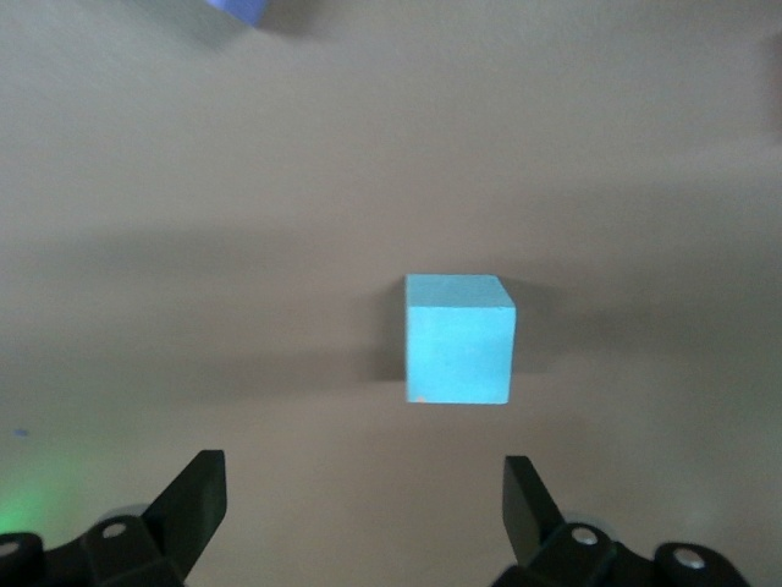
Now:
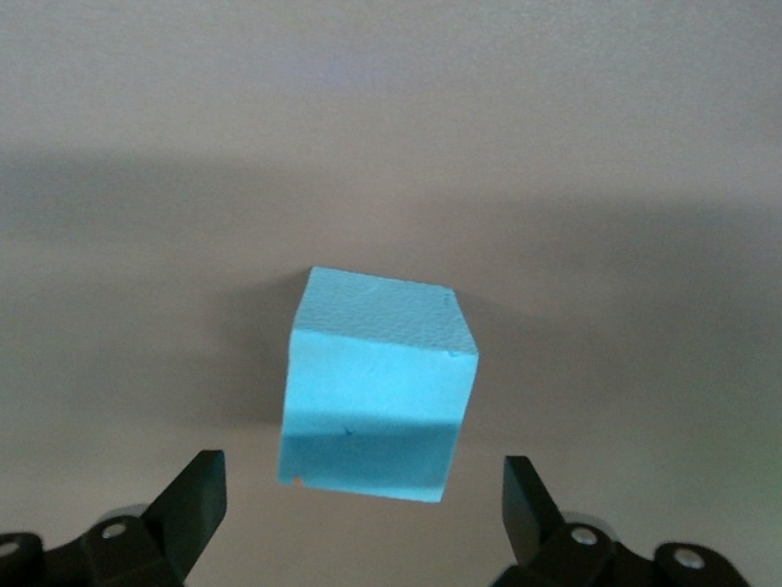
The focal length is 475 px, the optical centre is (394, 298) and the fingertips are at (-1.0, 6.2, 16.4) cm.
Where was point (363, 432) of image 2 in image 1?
[454, 364]
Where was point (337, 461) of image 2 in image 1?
[442, 384]
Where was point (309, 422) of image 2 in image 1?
[423, 361]
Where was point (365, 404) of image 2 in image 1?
[453, 346]
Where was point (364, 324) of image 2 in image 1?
[446, 300]
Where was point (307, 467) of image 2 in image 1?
[425, 391]
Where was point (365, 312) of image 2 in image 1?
[445, 294]
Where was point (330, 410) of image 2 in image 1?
[434, 352]
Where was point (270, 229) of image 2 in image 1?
[378, 256]
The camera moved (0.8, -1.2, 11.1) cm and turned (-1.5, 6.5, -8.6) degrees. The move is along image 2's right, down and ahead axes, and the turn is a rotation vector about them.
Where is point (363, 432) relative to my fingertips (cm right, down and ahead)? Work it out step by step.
Same point in image 1: (454, 364)
Lens distortion: small
Without the rotation = (454, 364) rotated by (1.5, -6.5, 8.6) degrees = (390, 355)
Disparity in y = 355 - 432 = -77 px
Pixels from centre = 355 - 298 = 57 px
Depth = (focal length × move down - pixels from centre × move ahead) / disparity = (475 × (-1.2) - 57 × 11.1) / (-77) = (-570 - 632.7) / (-77) = -1202.7 / (-77) = 15.6 cm
Right of the camera = (x - centre x) × depth / focal length = (363 - 394) × 15.6 / 475 = -1.0 cm
Down from the camera = (y - centre y) × depth / focal length = (432 - 298) × 15.6 / 475 = 4.4 cm
Offset = (right, down, depth) - fingertips = (-1.0, 4.4, 15.6) - (-1.0, 6.2, 16.4) = (0.0, -1.8, -0.8) cm
Would the fingertips close on that exact spot? no
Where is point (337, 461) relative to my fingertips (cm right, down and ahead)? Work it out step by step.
Same point in image 1: (442, 384)
Lens distortion: small
Without the rotation = (442, 384) rotated by (1.5, -6.5, 8.6) degrees = (376, 373)
Disparity in y = 373 - 461 = -88 px
Pixels from centre = 373 - 298 = 75 px
Depth = (focal length × move down - pixels from centre × move ahead) / disparity = (475 × (-1.2) - 75 × 11.1) / (-88) = (-570 - 832.5) / (-88) = -1402.5 / (-88) = 15.9 cm
Right of the camera = (x - centre x) × depth / focal length = (337 - 394) × 15.9 / 475 = -1.9 cm
Down from the camera = (y - centre y) × depth / focal length = (461 - 298) × 15.9 / 475 = 5.5 cm
Offset = (right, down, depth) - fingertips = (-1.9, 5.5, 15.9) - (-1.0, 6.2, 16.4) = (-0.9, -0.7, -0.5) cm
Would the fingertips close on that exact spot? yes
